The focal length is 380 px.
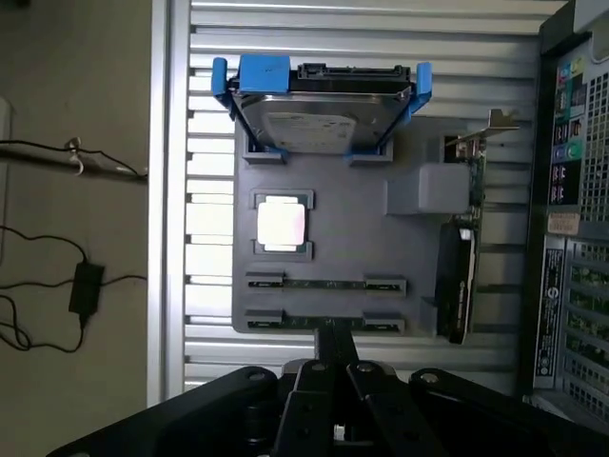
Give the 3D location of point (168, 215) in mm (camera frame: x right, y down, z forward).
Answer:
(-132, -17, 367)

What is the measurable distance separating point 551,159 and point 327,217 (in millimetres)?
206

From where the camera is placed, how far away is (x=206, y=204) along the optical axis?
14.28 inches

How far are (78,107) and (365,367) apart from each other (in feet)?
4.80

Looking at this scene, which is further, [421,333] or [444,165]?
[421,333]

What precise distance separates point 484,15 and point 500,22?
1.6cm

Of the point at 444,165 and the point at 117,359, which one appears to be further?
the point at 117,359

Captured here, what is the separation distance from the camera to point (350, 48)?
35.5 centimetres

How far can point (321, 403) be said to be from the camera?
0.09 metres

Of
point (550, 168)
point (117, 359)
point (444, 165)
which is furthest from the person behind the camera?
point (117, 359)

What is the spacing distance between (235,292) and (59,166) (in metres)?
0.34

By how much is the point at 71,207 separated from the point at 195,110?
1.10 meters

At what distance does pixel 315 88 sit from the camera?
20.0 cm

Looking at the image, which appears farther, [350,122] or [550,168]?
[550,168]

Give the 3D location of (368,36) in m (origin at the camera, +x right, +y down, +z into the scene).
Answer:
(0.062, -0.187, 0.354)

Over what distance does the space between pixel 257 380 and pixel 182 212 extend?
28.7 cm

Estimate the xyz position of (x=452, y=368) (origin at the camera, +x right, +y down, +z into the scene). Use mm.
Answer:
(145, 132, 362)

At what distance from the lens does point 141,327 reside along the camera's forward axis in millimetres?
1250

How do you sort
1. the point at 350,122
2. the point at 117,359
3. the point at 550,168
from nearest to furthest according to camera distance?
1. the point at 350,122
2. the point at 550,168
3. the point at 117,359

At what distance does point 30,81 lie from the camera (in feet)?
4.15

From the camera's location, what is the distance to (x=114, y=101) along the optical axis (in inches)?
49.17

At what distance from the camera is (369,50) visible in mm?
355

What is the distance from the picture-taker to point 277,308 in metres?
0.36
